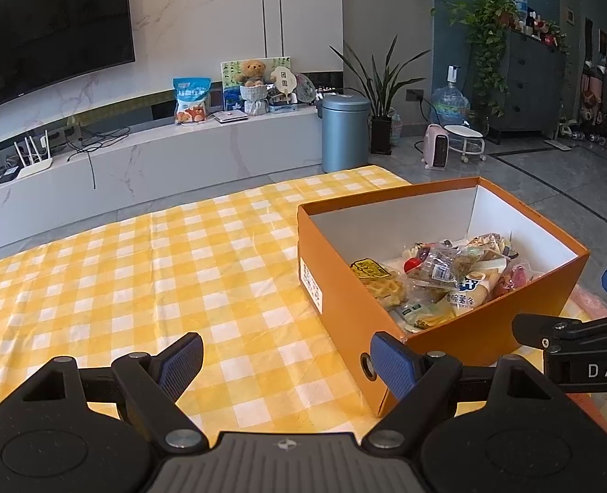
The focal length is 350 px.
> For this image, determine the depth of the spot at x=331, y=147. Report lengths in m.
It's 1.694 m away.
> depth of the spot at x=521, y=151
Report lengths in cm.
Roughly 229.5 cm.
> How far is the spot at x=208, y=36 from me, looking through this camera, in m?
Estimated at 1.488 m.
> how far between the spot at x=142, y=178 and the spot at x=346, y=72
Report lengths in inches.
Around 52.7 in, point to point.
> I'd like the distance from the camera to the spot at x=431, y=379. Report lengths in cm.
Somewhere near 8.2 cm.
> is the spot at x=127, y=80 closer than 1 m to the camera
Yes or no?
no
